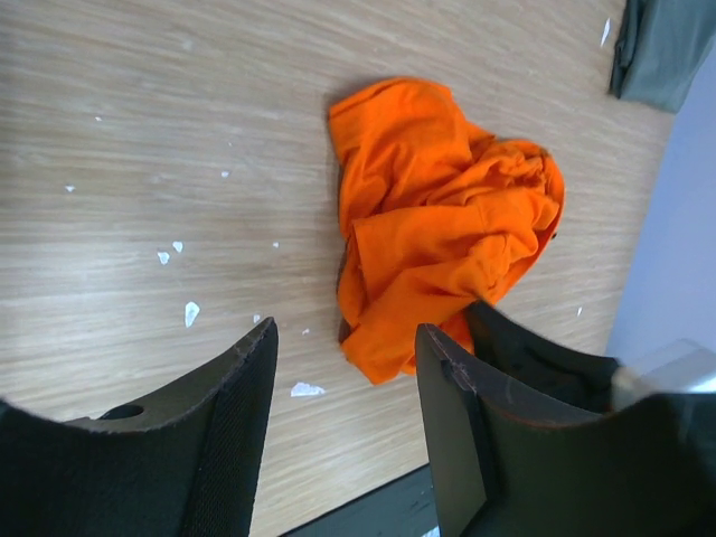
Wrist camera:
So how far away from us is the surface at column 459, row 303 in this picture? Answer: 12.3 in
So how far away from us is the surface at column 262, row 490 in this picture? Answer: 14.1 in
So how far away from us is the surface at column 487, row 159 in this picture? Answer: 14.4 in
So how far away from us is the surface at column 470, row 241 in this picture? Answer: 13.8 in
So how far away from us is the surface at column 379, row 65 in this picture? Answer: 12.4 in
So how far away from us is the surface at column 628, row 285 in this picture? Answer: 30.6 in
